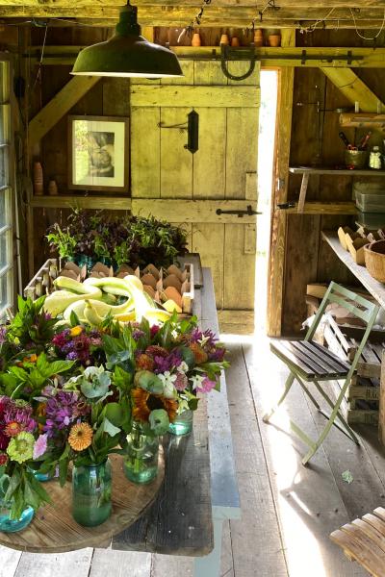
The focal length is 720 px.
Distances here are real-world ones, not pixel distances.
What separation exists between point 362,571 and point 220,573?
0.63 metres

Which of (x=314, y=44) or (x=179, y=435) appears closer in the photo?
(x=179, y=435)

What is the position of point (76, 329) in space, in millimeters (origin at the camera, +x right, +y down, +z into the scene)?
(-340, 120, 2123)

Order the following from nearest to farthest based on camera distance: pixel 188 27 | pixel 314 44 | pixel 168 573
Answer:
pixel 168 573 → pixel 188 27 → pixel 314 44

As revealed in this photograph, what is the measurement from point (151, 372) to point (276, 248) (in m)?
4.58

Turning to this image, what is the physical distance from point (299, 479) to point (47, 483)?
227 centimetres

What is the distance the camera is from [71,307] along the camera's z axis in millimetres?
3021

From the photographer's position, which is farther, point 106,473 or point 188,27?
point 188,27

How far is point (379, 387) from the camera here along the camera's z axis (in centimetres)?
455

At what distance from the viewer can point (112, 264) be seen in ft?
13.6

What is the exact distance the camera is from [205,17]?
516 cm

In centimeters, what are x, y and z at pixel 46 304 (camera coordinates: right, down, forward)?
(-63, 7, 315)

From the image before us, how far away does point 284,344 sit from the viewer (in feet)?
14.6

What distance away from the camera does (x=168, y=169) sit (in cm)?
607

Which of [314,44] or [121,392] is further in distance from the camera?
[314,44]

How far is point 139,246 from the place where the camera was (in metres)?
4.12

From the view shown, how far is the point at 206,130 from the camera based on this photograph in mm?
5980

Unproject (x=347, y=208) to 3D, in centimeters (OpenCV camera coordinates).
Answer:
(132, -68, 613)

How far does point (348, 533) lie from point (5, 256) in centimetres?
418

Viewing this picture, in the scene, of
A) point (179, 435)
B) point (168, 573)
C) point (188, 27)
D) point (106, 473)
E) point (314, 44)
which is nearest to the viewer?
point (106, 473)

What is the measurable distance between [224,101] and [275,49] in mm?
599

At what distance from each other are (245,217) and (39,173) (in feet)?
5.90

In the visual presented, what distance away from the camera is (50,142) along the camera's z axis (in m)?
6.25
